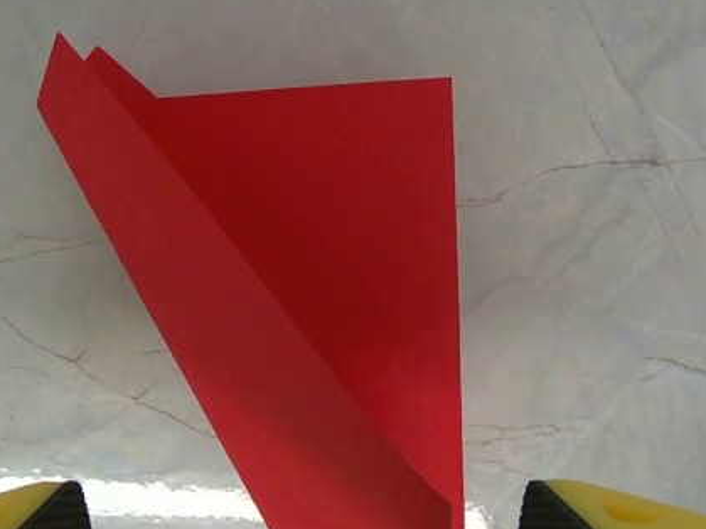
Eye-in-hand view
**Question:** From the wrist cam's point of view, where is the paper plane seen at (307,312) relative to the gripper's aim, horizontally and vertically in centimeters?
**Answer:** Right: 0.1 cm, up: 0.5 cm.

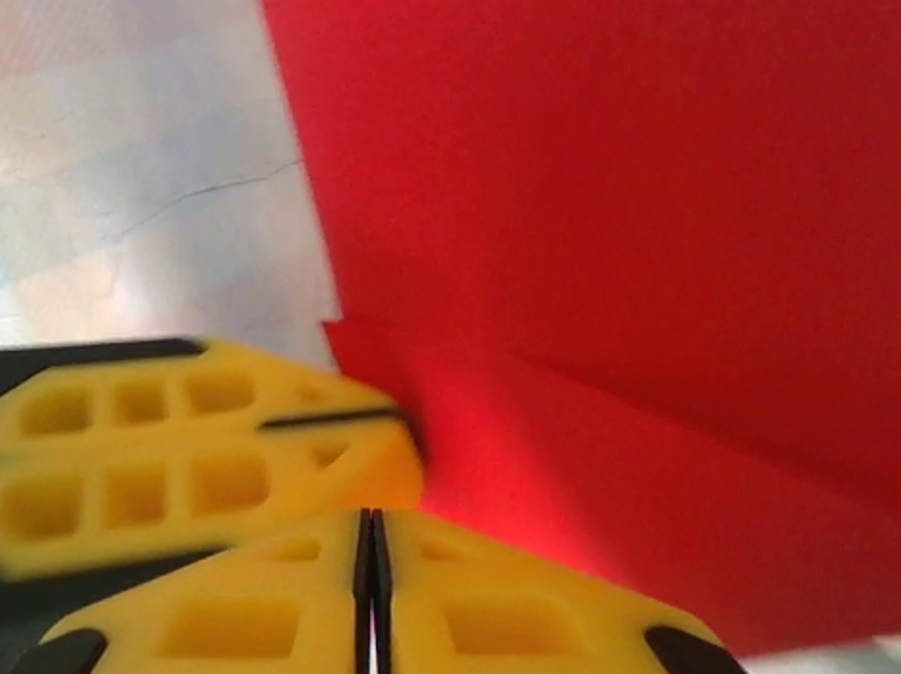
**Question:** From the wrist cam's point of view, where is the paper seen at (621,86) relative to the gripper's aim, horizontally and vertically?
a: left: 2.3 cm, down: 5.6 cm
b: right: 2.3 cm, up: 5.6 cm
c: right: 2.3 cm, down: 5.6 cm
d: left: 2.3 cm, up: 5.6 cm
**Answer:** b: right: 2.3 cm, up: 5.6 cm

